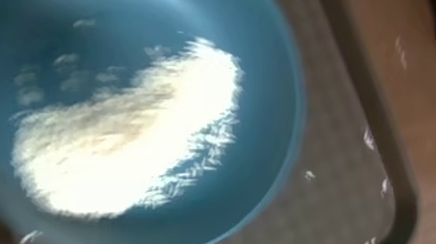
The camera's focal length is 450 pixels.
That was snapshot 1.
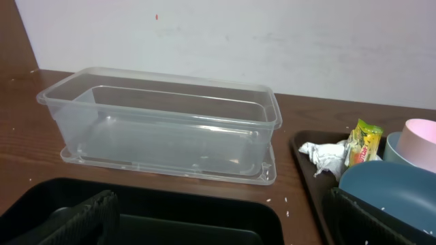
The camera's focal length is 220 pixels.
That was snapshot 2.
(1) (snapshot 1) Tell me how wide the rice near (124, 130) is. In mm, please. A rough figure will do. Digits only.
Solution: 78
